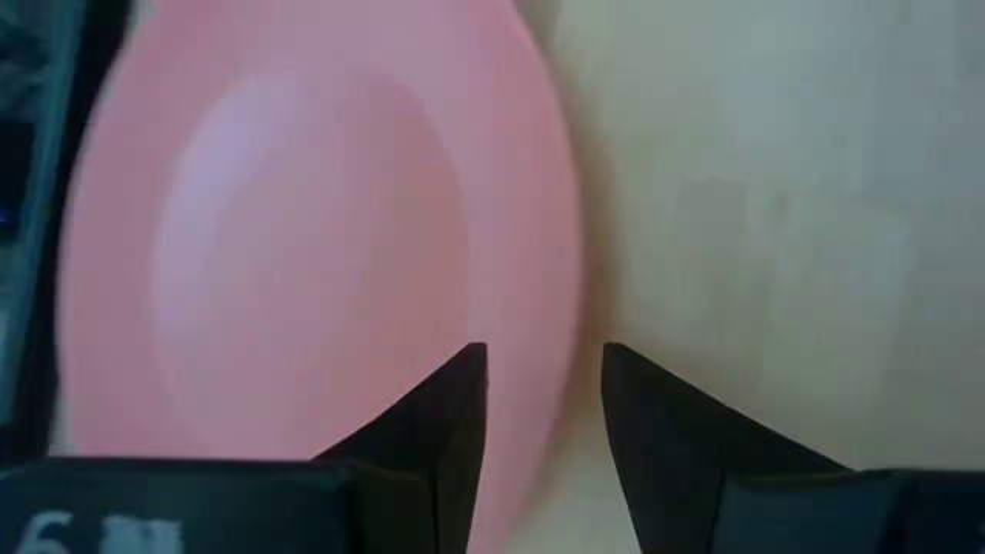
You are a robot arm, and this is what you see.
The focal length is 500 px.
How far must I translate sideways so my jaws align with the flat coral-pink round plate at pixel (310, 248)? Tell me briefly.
Probably 8.4cm to the left.
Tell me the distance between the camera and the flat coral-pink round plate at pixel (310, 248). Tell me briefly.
Depth: 19.5cm.
